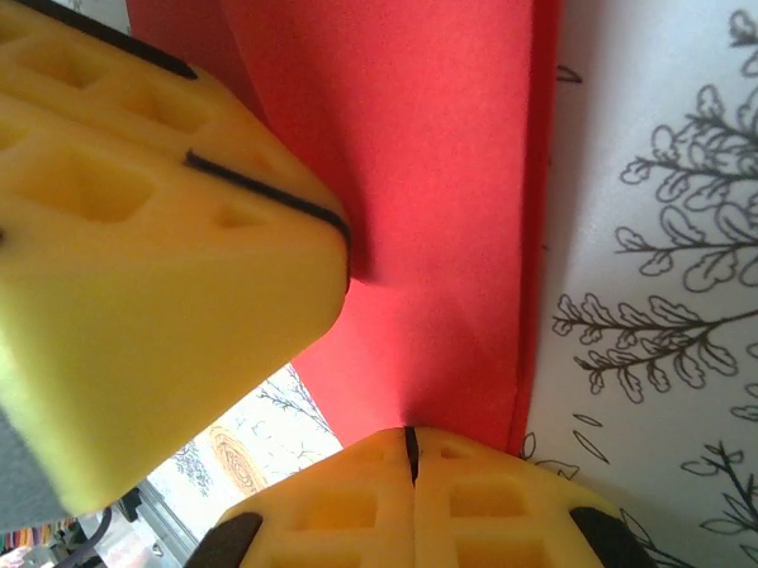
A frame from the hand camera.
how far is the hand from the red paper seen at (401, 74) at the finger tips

2.7 inches in a straight line.

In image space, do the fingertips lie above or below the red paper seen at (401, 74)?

In the camera image, the fingertips are below the red paper seen at (401, 74).

